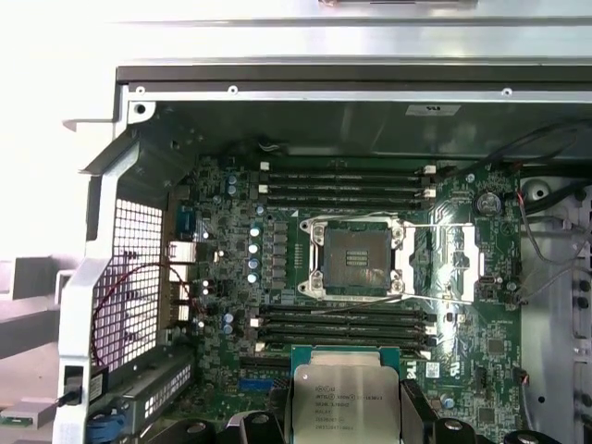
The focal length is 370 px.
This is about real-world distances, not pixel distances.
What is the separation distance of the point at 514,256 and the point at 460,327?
0.078 metres

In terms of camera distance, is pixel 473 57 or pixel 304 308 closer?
pixel 304 308

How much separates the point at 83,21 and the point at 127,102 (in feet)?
0.870

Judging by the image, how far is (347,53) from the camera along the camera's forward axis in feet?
1.160

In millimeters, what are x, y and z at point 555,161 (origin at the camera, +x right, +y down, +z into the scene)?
(229, -57, 320)

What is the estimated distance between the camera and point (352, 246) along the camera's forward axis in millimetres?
321

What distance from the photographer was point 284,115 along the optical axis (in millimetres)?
214

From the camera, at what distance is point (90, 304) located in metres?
0.184

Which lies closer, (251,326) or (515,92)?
(515,92)

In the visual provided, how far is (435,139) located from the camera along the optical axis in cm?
27.3

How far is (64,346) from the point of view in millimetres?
184

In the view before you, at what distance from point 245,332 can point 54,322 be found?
188 mm

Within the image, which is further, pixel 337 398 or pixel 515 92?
pixel 515 92

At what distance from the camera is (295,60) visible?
35.6cm

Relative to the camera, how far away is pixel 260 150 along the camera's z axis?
0.313m

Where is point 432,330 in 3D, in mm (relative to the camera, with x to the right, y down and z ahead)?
(111, 85, 298)

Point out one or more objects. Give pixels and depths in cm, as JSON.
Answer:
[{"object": "cpu", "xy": [345, 398], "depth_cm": 13.6}]

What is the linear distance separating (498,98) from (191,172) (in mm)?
252
